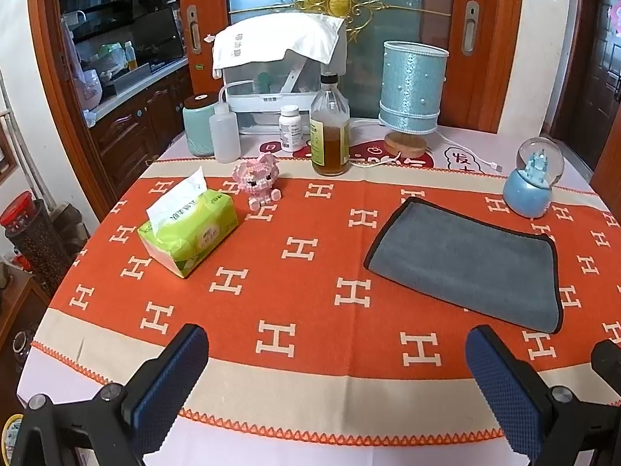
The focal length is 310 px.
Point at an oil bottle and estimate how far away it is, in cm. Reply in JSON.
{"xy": [330, 132], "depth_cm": 53.0}
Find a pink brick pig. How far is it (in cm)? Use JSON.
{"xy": [261, 182], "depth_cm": 50.4}
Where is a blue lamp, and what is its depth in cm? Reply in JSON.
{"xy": [412, 94], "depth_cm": 55.2}
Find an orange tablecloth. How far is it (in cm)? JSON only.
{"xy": [316, 301], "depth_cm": 39.3}
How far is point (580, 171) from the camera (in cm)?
215.2
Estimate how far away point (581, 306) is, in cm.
36.5
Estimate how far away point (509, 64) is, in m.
0.651
